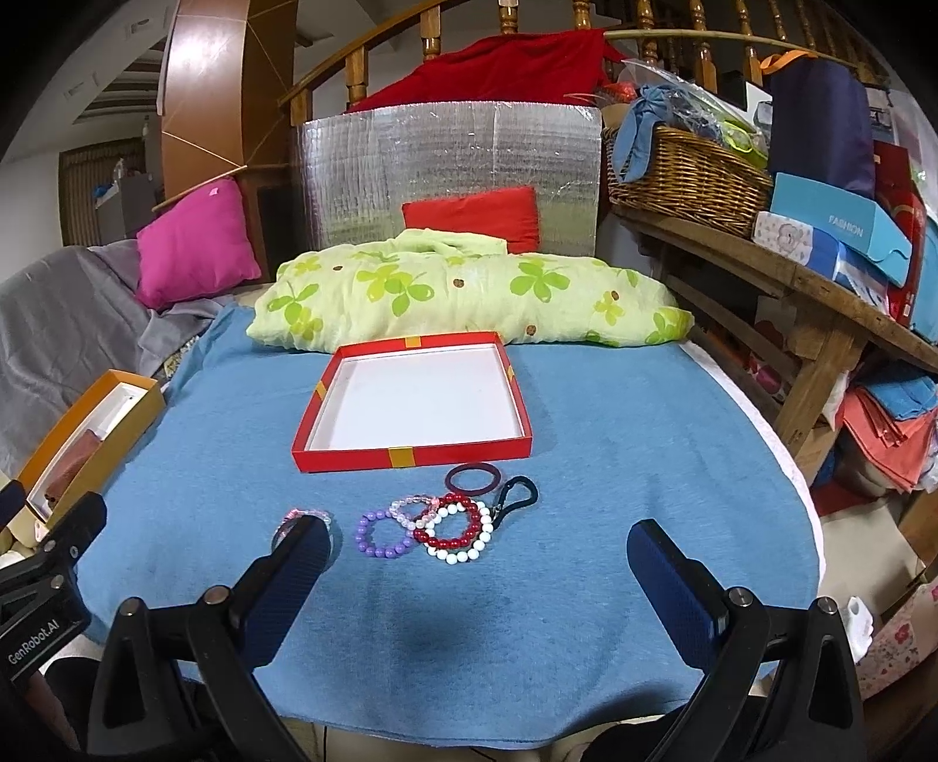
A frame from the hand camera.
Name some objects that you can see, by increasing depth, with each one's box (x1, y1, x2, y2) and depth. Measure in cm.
purple bead bracelet: [355, 511, 417, 559]; 31.4 cm
red bead bracelet: [413, 492, 482, 550]; 33.3 cm
red box tray: [292, 332, 532, 472]; 47.4 cm
wicker basket: [604, 125, 773, 239]; 55.0 cm
green floral quilt: [247, 229, 693, 353]; 57.6 cm
red pillow: [402, 186, 540, 254]; 95.7 cm

